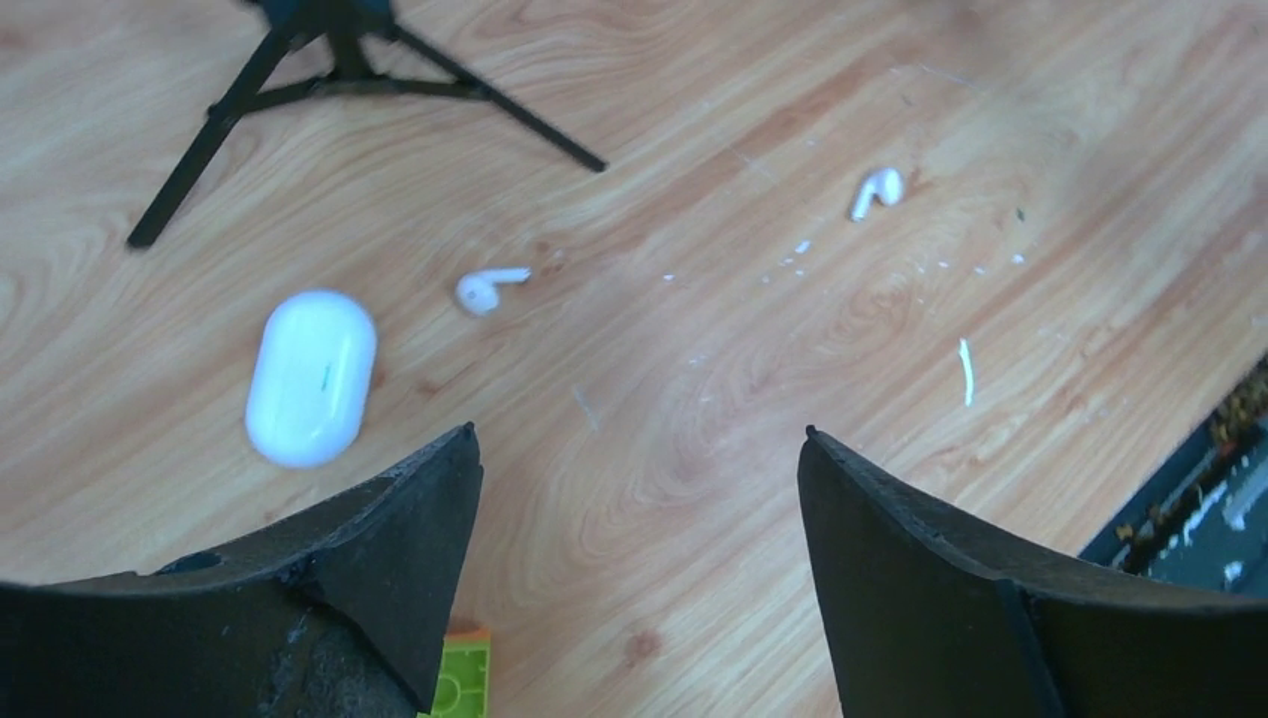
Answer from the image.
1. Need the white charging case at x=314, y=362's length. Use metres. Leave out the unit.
0.067
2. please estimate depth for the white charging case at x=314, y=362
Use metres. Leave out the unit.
0.237
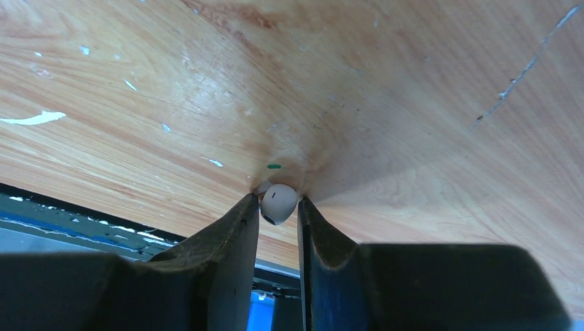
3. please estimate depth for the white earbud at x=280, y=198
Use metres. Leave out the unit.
0.139
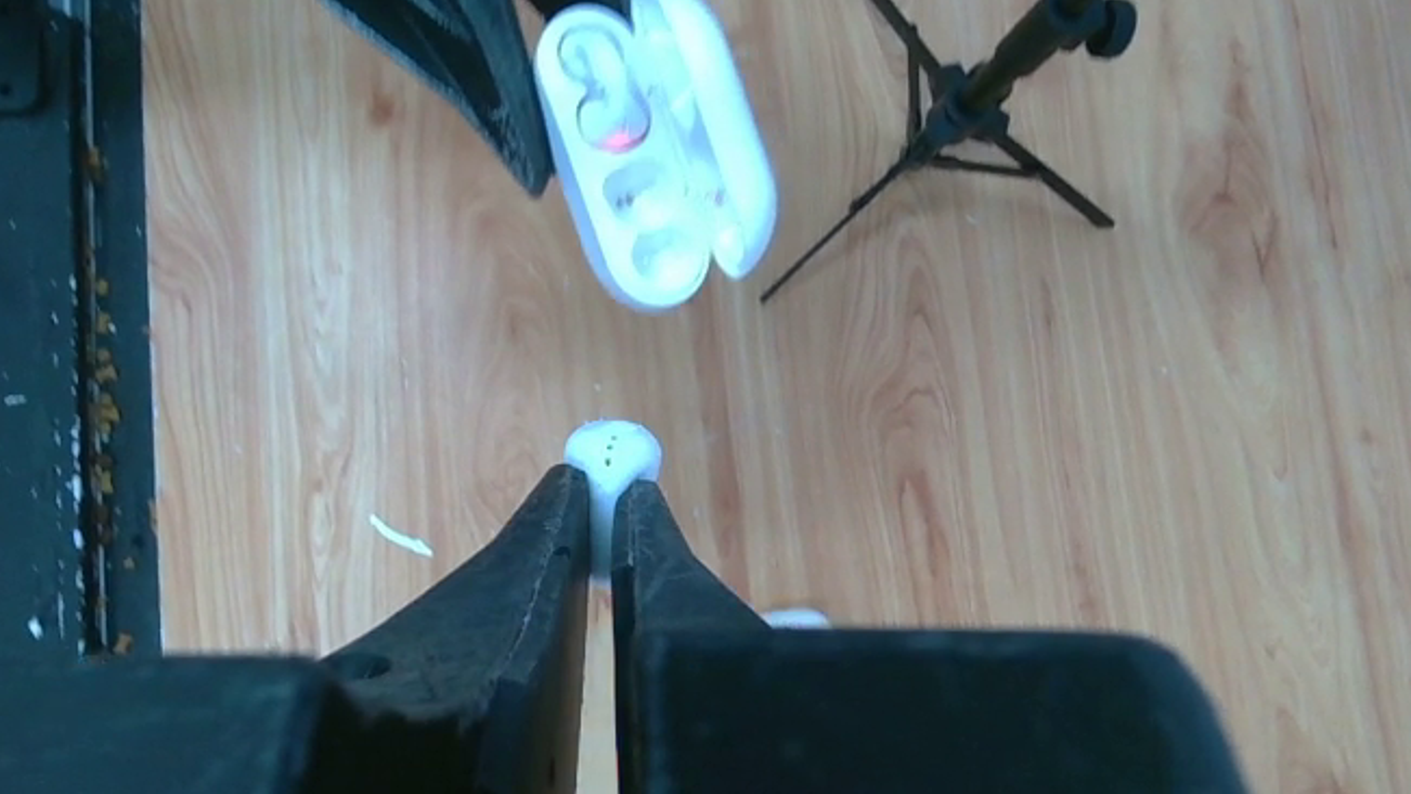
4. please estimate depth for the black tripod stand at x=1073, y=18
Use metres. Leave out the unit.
0.324
